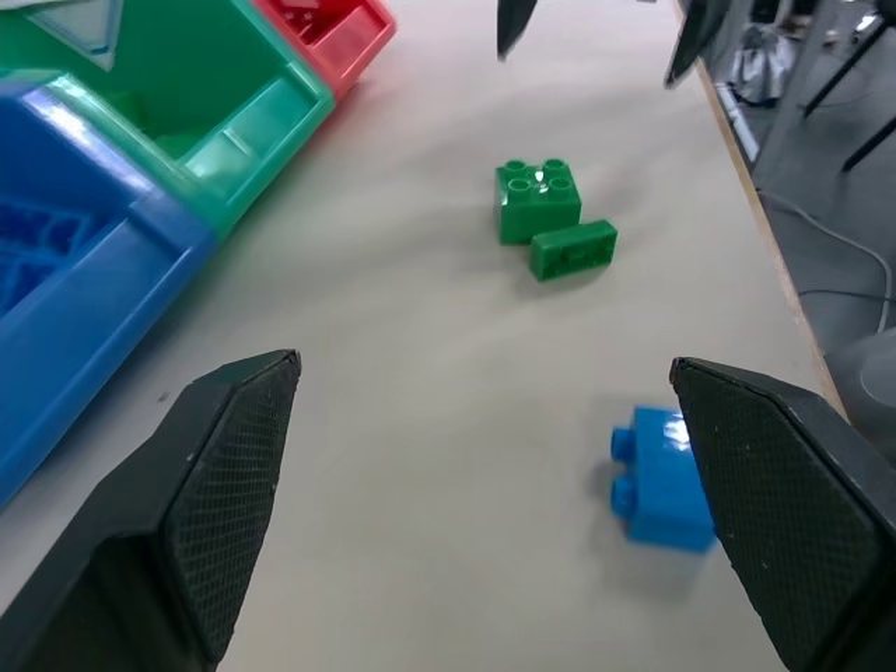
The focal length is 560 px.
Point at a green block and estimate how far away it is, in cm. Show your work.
Location: (580, 248)
Endpoints: (530, 260), (616, 239)
Span in the image = √((616 − 530)² + (260 − 239)²) = 89 px
Real span ≈ 3.4 cm
Distance from the camera = focal length × real span ÷ span in the image = 560 × 3.4 ÷ 89 = 21.4 cm
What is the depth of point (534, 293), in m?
0.20
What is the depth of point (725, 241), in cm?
22.0
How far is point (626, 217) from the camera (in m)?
0.23
